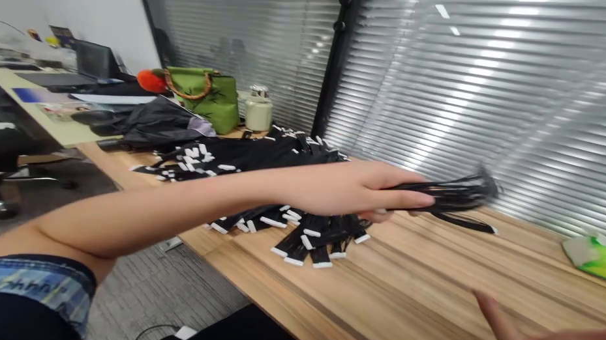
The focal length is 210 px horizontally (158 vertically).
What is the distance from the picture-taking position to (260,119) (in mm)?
810

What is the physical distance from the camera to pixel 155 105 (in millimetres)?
575

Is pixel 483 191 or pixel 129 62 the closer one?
pixel 483 191

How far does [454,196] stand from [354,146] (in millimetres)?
2946

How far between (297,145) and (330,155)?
104 millimetres

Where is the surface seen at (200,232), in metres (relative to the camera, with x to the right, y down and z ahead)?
(-0.181, 0.147, 0.373)

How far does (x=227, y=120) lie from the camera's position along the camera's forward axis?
2.399ft

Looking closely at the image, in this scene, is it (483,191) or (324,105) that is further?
(324,105)

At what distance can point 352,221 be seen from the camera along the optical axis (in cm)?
42.3

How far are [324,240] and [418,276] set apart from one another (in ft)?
0.582

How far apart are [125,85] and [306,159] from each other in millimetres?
1086

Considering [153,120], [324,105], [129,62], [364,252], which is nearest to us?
[364,252]

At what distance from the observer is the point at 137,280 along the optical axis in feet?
2.956

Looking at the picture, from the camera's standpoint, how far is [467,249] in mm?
402

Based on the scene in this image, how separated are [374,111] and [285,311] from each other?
12.399 ft

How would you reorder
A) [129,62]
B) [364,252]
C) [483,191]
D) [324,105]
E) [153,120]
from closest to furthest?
[483,191]
[364,252]
[153,120]
[324,105]
[129,62]

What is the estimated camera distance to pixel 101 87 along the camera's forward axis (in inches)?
39.26

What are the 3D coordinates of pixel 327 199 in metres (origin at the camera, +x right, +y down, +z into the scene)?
(0.019, 0.028, 0.149)

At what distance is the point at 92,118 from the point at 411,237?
993mm

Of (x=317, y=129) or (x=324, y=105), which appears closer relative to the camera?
(x=324, y=105)

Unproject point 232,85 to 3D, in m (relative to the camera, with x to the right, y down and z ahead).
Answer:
(-0.215, -0.346, 0.662)

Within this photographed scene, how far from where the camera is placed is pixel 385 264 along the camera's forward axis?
13.65 inches

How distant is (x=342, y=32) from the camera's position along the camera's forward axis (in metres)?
0.570
